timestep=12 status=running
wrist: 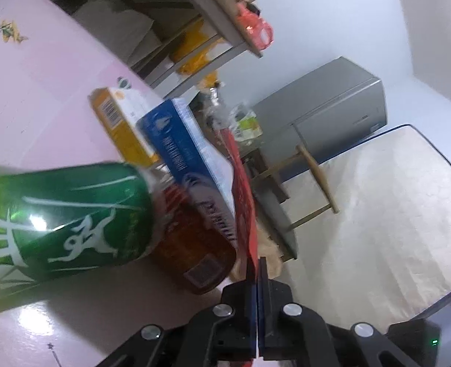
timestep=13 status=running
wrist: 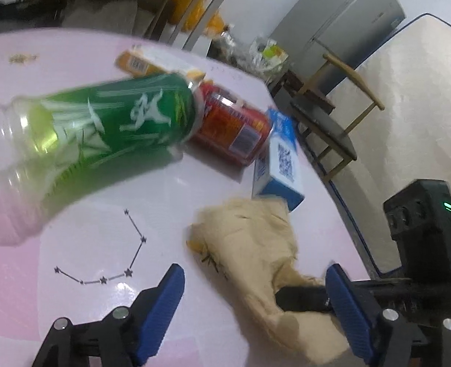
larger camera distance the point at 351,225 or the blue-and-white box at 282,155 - The point at 351,225.
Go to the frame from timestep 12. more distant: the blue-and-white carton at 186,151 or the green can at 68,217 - The blue-and-white carton.
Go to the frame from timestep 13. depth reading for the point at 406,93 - 116.3 cm.
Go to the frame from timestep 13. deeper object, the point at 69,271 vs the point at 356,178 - The point at 356,178.
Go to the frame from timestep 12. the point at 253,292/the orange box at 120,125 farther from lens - The orange box at 120,125.
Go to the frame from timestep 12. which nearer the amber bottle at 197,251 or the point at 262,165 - The amber bottle at 197,251.
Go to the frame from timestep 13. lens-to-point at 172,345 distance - 10.8 cm.
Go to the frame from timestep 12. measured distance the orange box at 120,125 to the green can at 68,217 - 18.4 cm.
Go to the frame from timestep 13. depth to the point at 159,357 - 9.9 cm.
